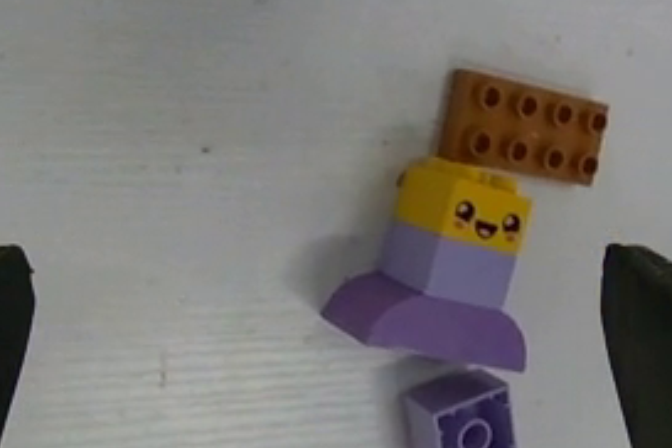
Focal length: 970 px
Q1. Would the small brown lego at pixel (x=505, y=124) need to be nudged right or left to be horizontally centred in the image?
A1. Left.

Q2. Within the camera frame, is the small brown lego at pixel (x=505, y=124) situated up or down from the pale purple lego at pixel (x=456, y=417)?
A2. Up.

Q3. Is the 40 millimeters finger gap wide enough to fit the yellow face brick at pixel (x=464, y=203)? True or false?
A3. True.

